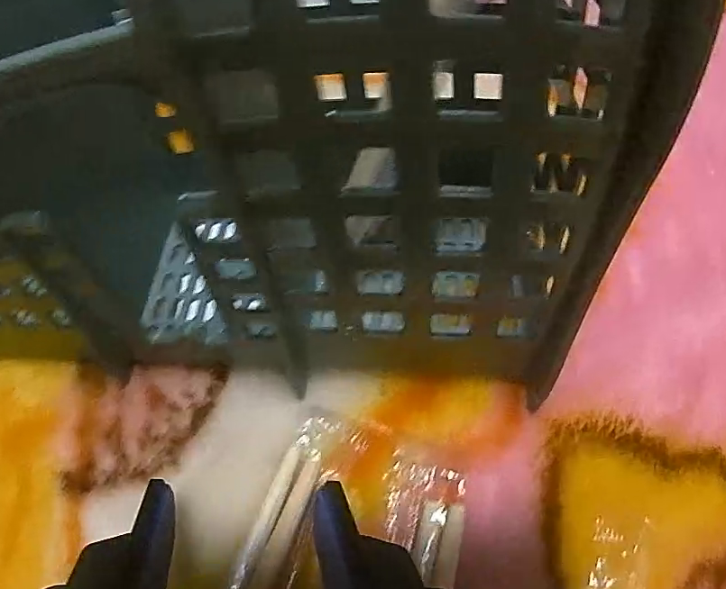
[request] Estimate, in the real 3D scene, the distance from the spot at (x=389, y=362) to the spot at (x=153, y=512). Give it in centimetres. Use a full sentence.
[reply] Measured point to point, the spot at (x=389, y=362) and the spot at (x=153, y=512) are 6.3 cm apart.
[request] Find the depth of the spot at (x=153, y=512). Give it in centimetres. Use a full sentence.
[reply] The distance from the camera to the spot at (x=153, y=512) is 9.9 cm.
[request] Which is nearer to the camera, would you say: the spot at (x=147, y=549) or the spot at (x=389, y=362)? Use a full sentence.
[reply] Of the spot at (x=147, y=549) and the spot at (x=389, y=362), nearest the camera position is the spot at (x=147, y=549).
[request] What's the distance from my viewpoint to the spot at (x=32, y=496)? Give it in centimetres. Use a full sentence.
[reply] Measured from the camera, the spot at (x=32, y=496) is 12.2 cm away.
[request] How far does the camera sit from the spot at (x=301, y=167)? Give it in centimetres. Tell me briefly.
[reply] The camera depth at the spot at (x=301, y=167) is 7.6 cm.
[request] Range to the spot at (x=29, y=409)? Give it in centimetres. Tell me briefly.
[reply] The camera depth at the spot at (x=29, y=409) is 13.6 cm.
